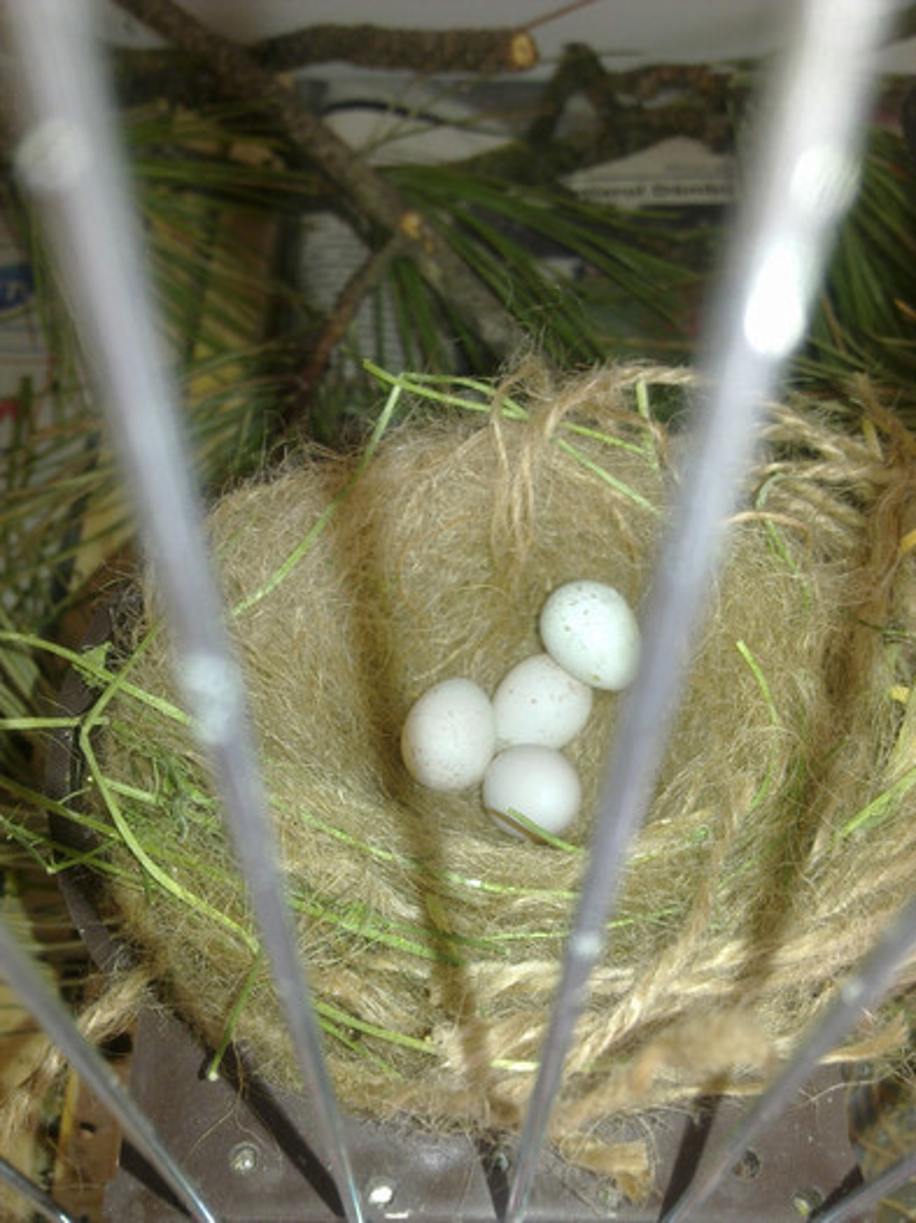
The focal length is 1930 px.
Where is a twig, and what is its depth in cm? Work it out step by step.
Location: (399, 50)
Edge pixels: (252, 47), (537, 52)
Span in pixels = √((537 − 252)² + (52 − 47)²) = 285 px
Real span ≈ 5.6 cm
Distance from the camera = focal length × real span ÷ span in pixels = 1930 × 5.6 ÷ 285 = 37.9 cm
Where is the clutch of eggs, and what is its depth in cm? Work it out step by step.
Location: (527, 713)
Edge pixels: (458, 790), (625, 602)
Span in pixels = √((625 − 458)² + (790 − 602)²) = 251 px
Real span ≈ 3.8 cm
Distance from the camera = focal length × real span ÷ span in pixels = 1930 × 3.8 ÷ 251 = 29.2 cm
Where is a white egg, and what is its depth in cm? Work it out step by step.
Location: (448, 737)
Edge pixels: (434, 788), (464, 681)
Span in pixels = √((464 − 434)² + (788 − 681)²) = 111 px
Real span ≈ 1.7 cm
Distance from the camera = focal length × real span ÷ span in pixels = 1930 × 1.7 ÷ 111 = 29.6 cm
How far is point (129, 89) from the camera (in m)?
0.387
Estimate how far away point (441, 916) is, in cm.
25.2
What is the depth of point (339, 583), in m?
0.293
